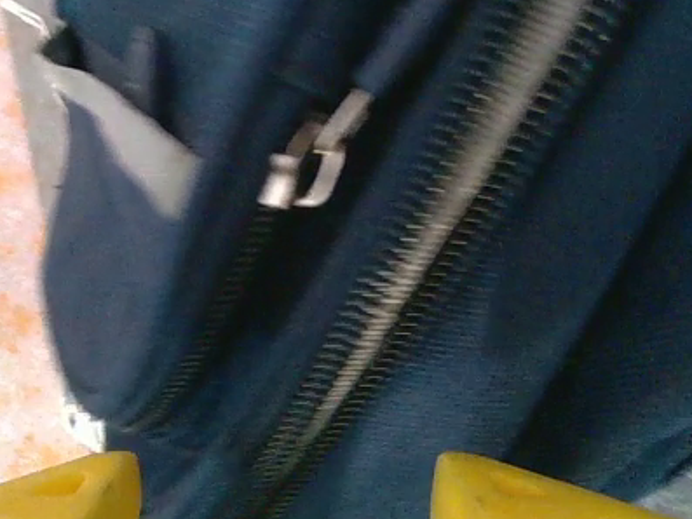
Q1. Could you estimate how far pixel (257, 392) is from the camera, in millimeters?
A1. Around 103 mm.

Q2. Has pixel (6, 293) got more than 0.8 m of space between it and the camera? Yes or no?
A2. No.

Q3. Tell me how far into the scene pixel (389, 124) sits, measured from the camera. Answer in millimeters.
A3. Around 87 mm.

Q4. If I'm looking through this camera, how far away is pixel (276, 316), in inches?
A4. Around 4.0 in.

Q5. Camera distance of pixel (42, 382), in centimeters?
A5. Around 65.8 cm.

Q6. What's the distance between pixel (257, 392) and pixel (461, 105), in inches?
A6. Around 2.0 in.

